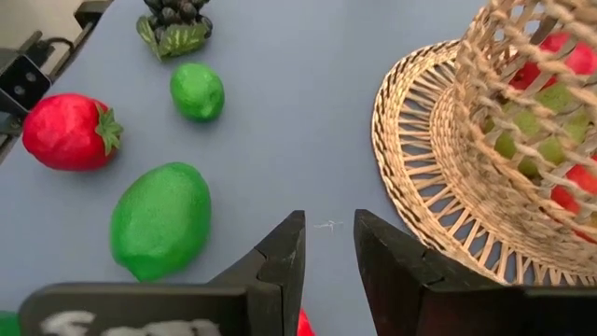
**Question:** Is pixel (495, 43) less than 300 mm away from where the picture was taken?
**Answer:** Yes

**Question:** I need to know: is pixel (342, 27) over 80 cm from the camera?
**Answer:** No

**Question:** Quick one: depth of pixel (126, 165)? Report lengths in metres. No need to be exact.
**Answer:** 0.28 m

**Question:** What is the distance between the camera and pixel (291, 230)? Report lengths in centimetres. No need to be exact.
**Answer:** 9 cm

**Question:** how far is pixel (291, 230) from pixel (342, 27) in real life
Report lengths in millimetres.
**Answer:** 394 mm

